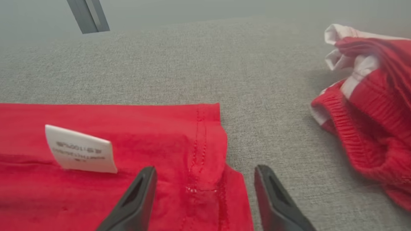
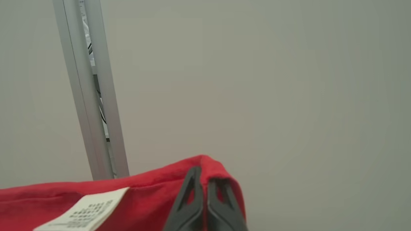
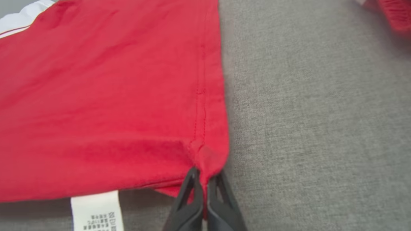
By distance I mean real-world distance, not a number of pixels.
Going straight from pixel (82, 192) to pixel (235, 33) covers 161 mm.
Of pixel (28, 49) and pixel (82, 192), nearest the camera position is pixel (82, 192).
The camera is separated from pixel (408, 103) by 129 mm.
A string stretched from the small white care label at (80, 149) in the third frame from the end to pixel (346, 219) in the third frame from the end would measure 145 mm.
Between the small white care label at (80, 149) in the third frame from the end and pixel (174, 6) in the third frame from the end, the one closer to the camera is the small white care label at (80, 149) in the third frame from the end.
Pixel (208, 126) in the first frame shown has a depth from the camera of 150 mm.
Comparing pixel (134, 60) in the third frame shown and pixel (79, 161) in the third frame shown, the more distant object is pixel (134, 60) in the third frame shown.
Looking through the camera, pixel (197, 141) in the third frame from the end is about 125 mm away.
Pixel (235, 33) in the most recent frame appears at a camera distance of 206 mm.
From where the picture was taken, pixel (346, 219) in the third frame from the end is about 133 mm away.
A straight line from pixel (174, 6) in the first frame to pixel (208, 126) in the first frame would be 541 mm long.
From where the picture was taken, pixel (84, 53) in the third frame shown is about 235 mm away.
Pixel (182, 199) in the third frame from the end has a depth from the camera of 112 mm.
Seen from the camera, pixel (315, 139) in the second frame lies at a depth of 359 mm.
